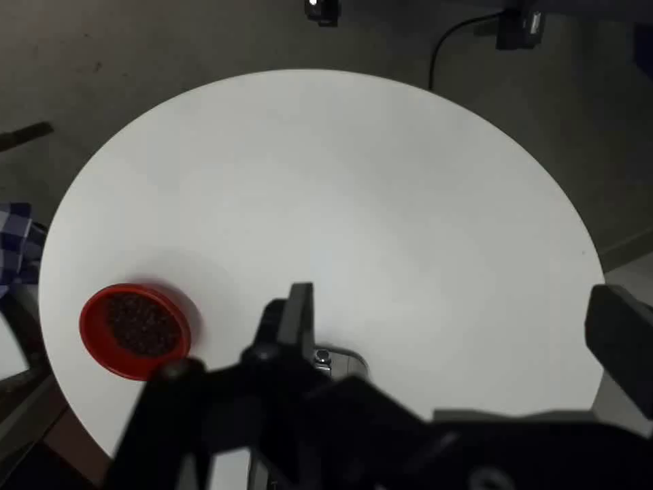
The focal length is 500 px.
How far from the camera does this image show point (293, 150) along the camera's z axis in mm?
676

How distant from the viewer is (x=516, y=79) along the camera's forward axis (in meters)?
1.243

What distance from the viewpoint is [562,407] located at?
30.28 inches

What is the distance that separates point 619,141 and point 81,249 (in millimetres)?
1260

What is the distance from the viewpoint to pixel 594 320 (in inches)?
6.05

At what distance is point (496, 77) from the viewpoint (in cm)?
124.9

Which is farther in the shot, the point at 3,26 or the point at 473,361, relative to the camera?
the point at 3,26

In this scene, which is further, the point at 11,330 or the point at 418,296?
the point at 11,330

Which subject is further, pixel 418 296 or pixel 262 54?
pixel 262 54

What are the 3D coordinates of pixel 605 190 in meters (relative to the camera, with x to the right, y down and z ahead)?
(0.755, -0.148, 1.312)

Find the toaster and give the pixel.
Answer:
(346,366)

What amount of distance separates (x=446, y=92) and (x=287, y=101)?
760 mm

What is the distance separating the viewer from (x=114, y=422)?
92.5 centimetres

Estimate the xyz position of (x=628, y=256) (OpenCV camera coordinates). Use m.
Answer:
(0.835, 0.033, 1.336)

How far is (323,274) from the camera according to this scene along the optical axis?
2.420 ft

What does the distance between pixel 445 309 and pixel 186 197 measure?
1.345ft

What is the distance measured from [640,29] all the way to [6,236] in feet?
4.849

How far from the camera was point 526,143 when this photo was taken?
1301 millimetres
